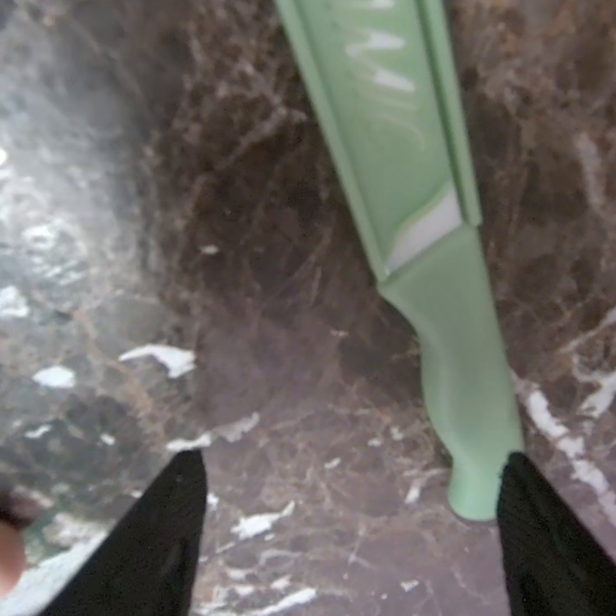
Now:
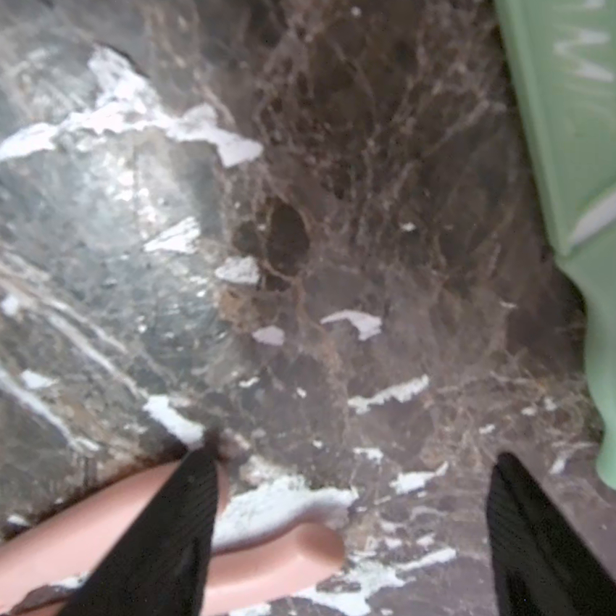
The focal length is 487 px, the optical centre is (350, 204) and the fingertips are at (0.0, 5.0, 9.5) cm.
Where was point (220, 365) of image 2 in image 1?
out of view
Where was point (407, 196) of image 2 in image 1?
[204, 214]
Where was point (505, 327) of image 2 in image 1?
[338, 356]
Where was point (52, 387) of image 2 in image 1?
out of view
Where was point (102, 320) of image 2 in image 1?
out of view
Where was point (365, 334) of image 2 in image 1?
[176, 370]
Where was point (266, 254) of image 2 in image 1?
[33, 282]
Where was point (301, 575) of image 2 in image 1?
out of view
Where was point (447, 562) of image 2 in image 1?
[308, 602]
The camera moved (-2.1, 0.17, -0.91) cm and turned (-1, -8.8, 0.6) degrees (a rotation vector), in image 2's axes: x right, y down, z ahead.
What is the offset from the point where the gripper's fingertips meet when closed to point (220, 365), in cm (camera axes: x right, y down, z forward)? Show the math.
In image 1: out of view, so can't triangulate
Depth ≈ 10.6 cm
Right of the camera ≈ -2.8 cm
Down from the camera ≈ 3.3 cm
Offset = (right, down, depth) - fingertips = (-2.8, 3.3, 10.6) - (0.0, 5.0, 9.5) = (-2.8, -1.7, 1.1) cm
Between the fingers? no
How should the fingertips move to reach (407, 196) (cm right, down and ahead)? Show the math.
In image 1: (204, 214)
Lens distortion: small
Without the rotation = (204, 214) rotated by (1, 8.8, -0.6) degrees = (283, 206)
Disparity in x = 283 - 407 = -124 px
Pixels from centre = 283 - 350 = -67 px
Depth = (focal length * move right - pixels from centre * move ahead) / disparity = (487 * (-2.1) - (-67) * (-0.91)) / (-124) = (-1022.7 - 60.97) / (-124) = -1083.67 / (-124) = 8.7 cm
Right of the camera = (x - centre x) * depth / focal length = (407 - 350) * 8.7 / 487 = 1.0 cm
Down from the camera = (y - centre y) * depth / focal length = (196 - 204) * 8.7 / 487 = -0.1 cm
Offset = (right, down, depth) - fingertips = (1.0, -0.1, 8.7) - (0.0, 5.0, 9.5) = (1.0, -5.1, -0.8) cm
Between the fingers? no
